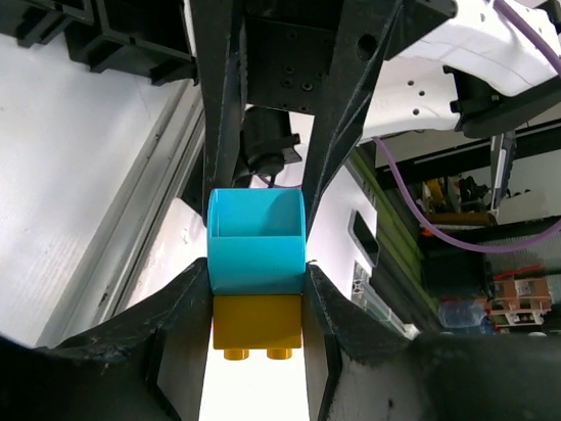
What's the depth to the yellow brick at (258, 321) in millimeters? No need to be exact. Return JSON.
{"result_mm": 137}
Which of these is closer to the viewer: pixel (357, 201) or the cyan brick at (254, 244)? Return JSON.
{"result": "cyan brick at (254, 244)"}
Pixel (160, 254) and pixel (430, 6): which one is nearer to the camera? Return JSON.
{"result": "pixel (430, 6)"}
